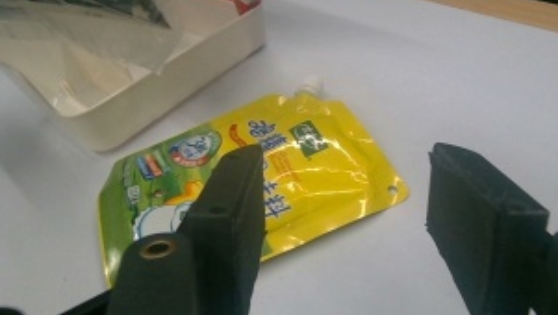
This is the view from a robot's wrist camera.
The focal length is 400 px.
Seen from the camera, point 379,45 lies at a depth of 40.5 cm.
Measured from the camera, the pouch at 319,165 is 28.7 cm away.
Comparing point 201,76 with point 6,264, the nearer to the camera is point 6,264.
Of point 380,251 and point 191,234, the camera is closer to point 191,234.
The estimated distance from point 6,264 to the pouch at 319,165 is 23.3 cm.
